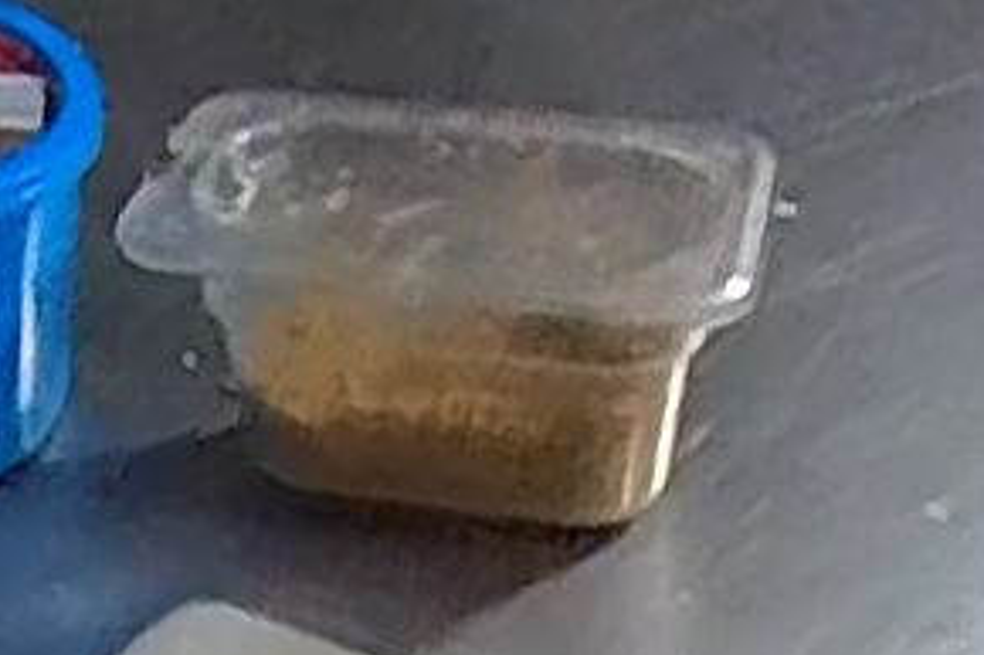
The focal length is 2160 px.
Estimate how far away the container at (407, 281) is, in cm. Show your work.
Edge pixels: (114, 239), (758, 294)
Physical size ~ 19.1 cm
Size in the image = sqrt((758 - 114)**2 + (294 - 239)**2) = 646 px
Depth = focal length * physical size / size in the image = 2160 * 19.1 / 646 = 63.9 cm
